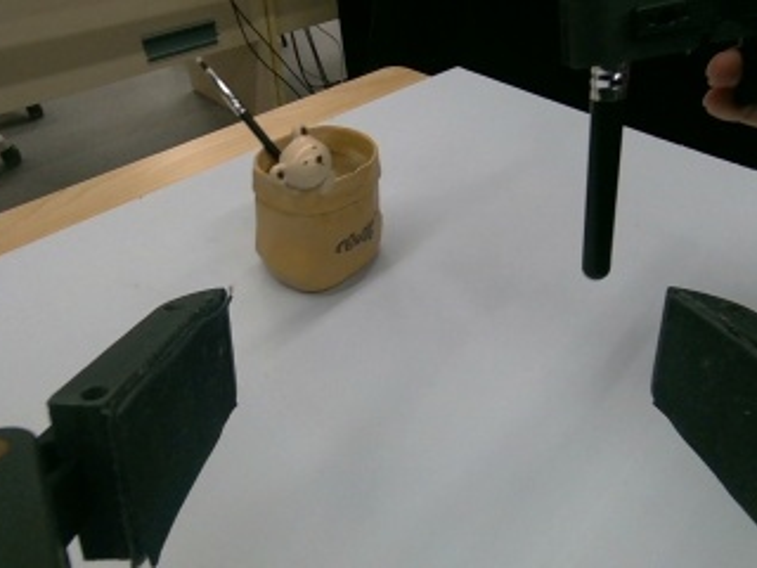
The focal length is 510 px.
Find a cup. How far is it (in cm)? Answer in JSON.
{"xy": [318, 214], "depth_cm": 29.0}
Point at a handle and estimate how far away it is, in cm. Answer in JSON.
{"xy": [602, 178], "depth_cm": 19.1}
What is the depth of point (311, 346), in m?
0.30
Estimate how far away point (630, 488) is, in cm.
23.6
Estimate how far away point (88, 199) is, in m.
0.44
